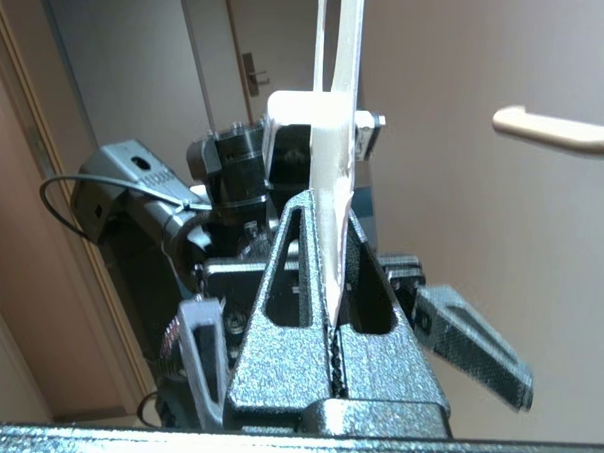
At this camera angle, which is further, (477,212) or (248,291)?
(477,212)

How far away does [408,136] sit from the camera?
770 mm

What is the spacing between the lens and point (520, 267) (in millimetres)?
490

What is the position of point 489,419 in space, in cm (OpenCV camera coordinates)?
(29.9, 31.1, 66.3)

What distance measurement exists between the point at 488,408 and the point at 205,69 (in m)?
2.32

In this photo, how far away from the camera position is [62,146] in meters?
1.15

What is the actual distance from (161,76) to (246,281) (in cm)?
250.9

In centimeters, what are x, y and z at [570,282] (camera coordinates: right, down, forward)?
(26.1, 5.4, 40.7)

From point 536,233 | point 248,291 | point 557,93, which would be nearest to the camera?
point 248,291

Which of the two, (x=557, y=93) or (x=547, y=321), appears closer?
(x=557, y=93)

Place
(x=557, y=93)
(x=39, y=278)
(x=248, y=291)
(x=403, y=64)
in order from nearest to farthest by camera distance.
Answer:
(x=248, y=291) → (x=557, y=93) → (x=403, y=64) → (x=39, y=278)

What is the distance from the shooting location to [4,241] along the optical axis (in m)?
1.16

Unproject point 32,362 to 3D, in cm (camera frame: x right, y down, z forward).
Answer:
(-95.8, 48.4, 136.9)

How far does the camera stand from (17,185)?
3.584ft

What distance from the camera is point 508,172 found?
1.558 feet

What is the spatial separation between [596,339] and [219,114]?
240.6 centimetres

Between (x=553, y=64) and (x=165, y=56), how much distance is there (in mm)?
2369

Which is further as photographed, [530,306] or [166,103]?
[166,103]

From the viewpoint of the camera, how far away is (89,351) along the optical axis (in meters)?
1.38

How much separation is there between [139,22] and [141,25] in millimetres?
19

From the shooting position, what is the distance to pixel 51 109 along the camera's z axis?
1125mm

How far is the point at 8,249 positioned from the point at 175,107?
4.945 ft

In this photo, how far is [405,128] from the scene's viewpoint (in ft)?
2.54
